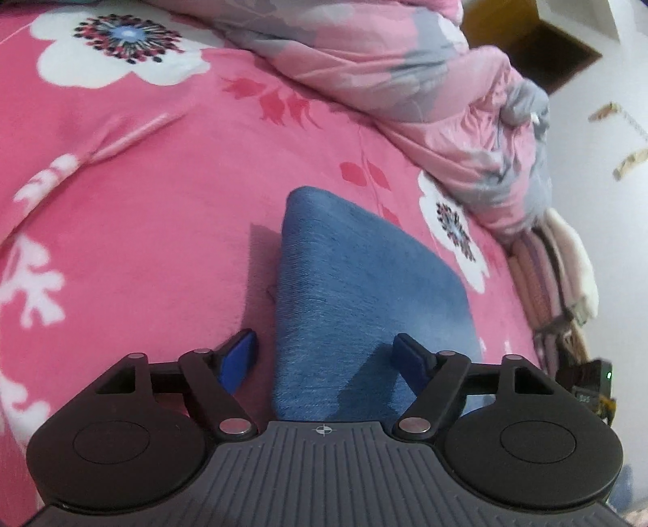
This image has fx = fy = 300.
the pink flowered bedsheet @ (141, 211) depth (from camera): 139 mm
the surface at (260, 202) vs the folded blue denim garment @ (357, 291) farther: the surface at (260, 202)
farther of the surface at (102, 192) and the surface at (539, 116): the surface at (539, 116)
the surface at (273, 95) minus the surface at (312, 241) depth: 172 mm
